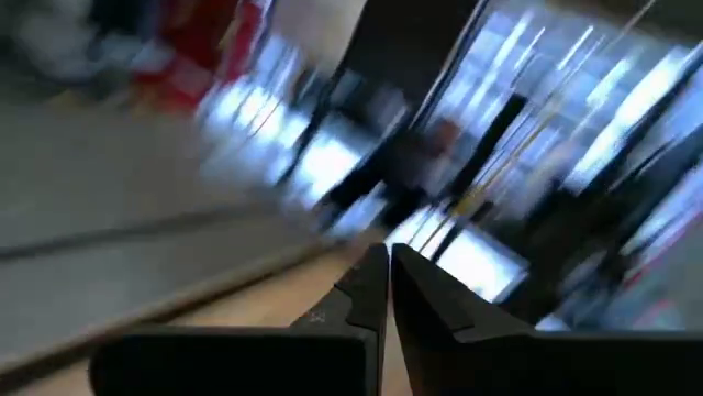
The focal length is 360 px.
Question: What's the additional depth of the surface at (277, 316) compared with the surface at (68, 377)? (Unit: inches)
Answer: Approximately 8.3 in.

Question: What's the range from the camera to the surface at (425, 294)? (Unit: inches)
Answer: Approximately 3.0 in.

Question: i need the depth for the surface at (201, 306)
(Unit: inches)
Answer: Approximately 21.0 in.

